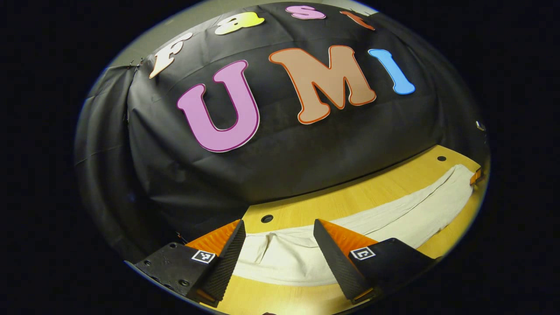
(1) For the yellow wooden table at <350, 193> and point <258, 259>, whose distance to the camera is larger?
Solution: yellow wooden table at <350, 193>
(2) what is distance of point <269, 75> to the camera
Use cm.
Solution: 34.6
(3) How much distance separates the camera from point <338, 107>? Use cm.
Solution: 39.7
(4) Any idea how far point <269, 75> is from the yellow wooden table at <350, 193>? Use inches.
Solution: 20.8
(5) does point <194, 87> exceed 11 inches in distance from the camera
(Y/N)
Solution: Y
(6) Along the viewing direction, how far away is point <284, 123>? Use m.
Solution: 0.414
